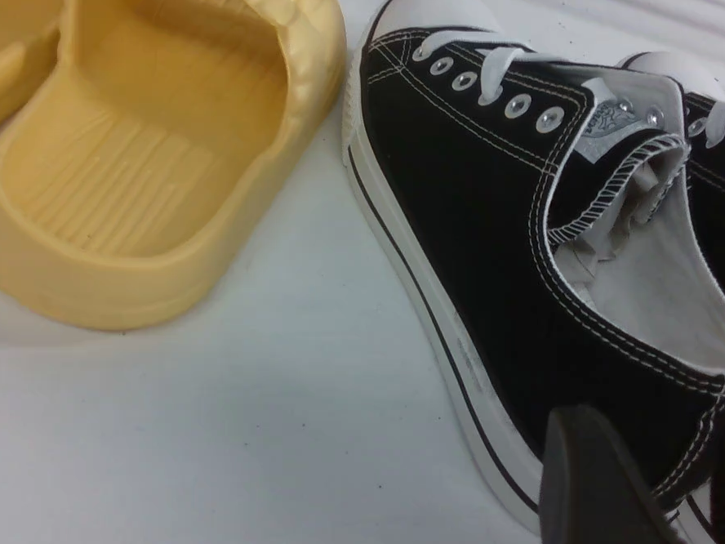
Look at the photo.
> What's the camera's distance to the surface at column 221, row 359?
238 millimetres
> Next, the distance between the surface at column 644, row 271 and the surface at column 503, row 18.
273 millimetres
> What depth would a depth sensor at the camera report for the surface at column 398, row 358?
258 millimetres
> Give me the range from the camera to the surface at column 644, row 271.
250 millimetres
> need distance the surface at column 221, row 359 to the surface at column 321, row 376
33 millimetres
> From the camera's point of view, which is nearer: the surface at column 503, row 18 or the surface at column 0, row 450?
the surface at column 0, row 450
